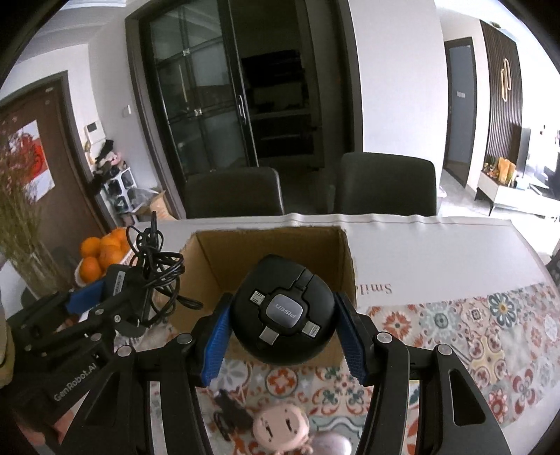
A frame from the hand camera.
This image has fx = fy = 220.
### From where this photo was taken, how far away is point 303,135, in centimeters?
around 282.9cm

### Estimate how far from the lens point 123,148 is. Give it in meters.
around 1.376m

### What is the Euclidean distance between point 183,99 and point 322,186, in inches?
around 50.6in

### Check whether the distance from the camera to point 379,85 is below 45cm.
no

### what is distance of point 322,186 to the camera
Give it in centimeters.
around 165.9cm

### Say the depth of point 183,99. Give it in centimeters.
around 120.9cm

